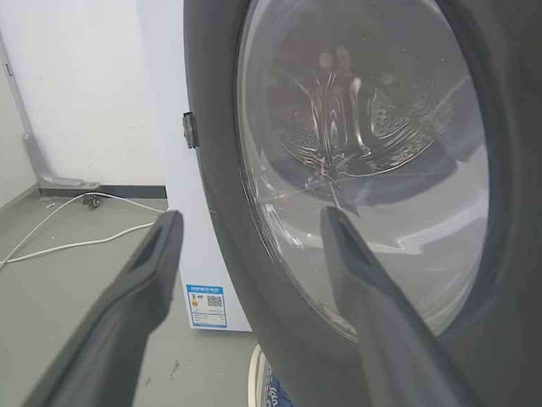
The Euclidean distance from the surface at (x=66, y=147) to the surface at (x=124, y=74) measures 34.9 cm.
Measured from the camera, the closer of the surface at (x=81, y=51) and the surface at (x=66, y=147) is the surface at (x=81, y=51).
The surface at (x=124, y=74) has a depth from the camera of 104.2 cm.
